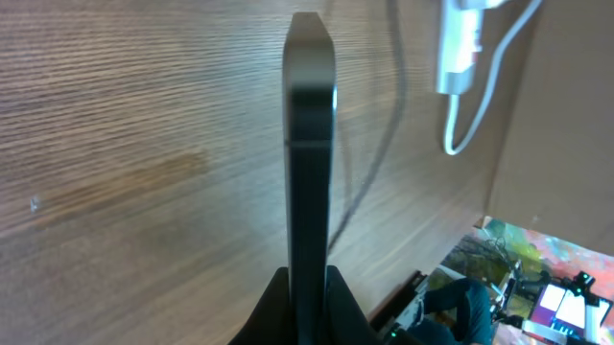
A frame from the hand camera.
Comparing the spot at (524, 58) and the spot at (228, 122), the more distant object is the spot at (524, 58).
Comparing the spot at (475, 295) and the spot at (577, 203), the smaller distance from the camera belongs to the spot at (577, 203).
The estimated depth of the spot at (296, 164) from the camera is 59 mm.
Between the spot at (237, 74) and the spot at (361, 121), the one more in the foreground is the spot at (237, 74).
The distance of the spot at (475, 295) from the spot at (237, 74) is about 1743 mm.
The distance separating the spot at (228, 122) and the spot at (577, 203) is roughly 815 mm.
The spot at (296, 164) and the spot at (524, 58) are 784 mm apart.
